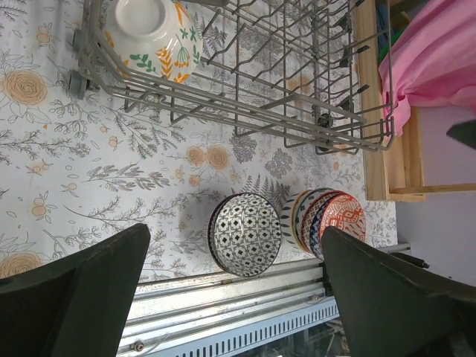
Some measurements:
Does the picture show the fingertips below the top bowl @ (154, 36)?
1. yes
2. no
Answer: 1. yes
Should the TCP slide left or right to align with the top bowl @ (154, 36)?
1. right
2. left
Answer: 2. left
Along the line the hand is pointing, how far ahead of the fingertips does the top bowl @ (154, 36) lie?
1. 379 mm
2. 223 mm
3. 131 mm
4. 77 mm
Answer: 2. 223 mm
